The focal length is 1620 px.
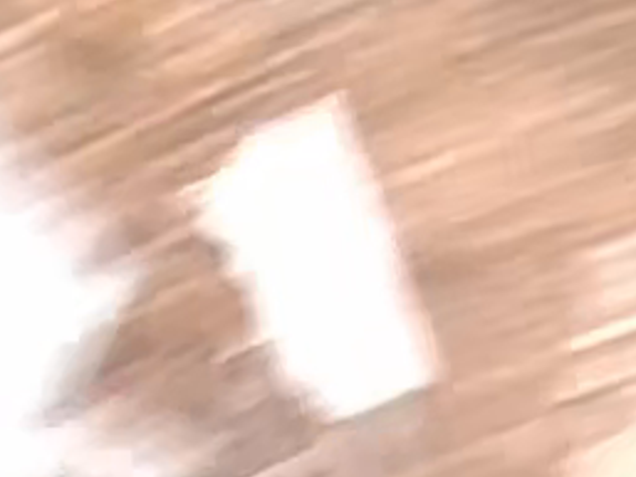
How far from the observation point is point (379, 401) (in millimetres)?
536

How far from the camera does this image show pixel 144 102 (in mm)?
619

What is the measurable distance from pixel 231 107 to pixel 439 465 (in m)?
0.168

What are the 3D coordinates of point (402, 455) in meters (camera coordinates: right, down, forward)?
(0.027, 0.071, 0.526)

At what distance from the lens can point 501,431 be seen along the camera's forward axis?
0.531 metres

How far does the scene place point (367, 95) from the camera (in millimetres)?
602

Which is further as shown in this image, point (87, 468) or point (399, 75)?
point (399, 75)

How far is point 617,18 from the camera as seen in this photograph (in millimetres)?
616

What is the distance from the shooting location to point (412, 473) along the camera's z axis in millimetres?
524

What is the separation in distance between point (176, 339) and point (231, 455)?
5.1 centimetres

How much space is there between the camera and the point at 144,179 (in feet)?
1.959

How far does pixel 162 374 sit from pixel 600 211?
16.3cm

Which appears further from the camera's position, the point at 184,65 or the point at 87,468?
the point at 184,65

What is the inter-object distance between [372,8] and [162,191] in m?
0.111

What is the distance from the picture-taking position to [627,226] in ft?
1.861

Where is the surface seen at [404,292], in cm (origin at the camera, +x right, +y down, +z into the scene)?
(3.0, 1.9, 55.5)

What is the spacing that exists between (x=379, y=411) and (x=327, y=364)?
0.025 metres

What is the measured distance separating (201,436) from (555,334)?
0.404 feet

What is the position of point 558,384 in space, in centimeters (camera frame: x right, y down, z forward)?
(8.0, 4.8, 53.8)

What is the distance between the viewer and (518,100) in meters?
0.600
